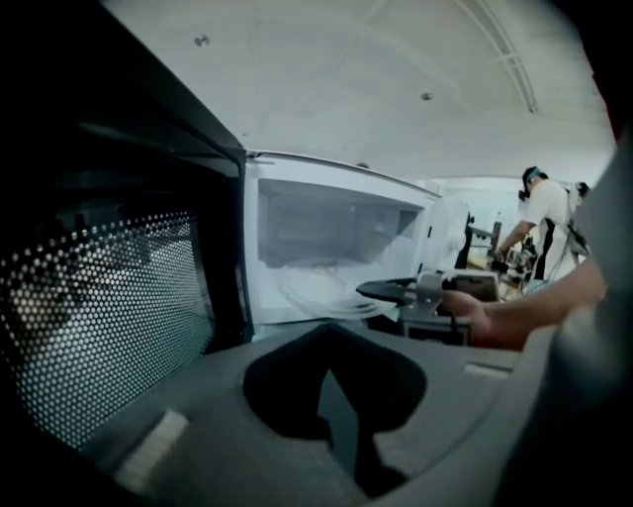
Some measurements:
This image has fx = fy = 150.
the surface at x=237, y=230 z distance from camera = 0.147 m
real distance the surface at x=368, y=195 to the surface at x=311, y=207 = 0.266 m
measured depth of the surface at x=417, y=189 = 0.230 m
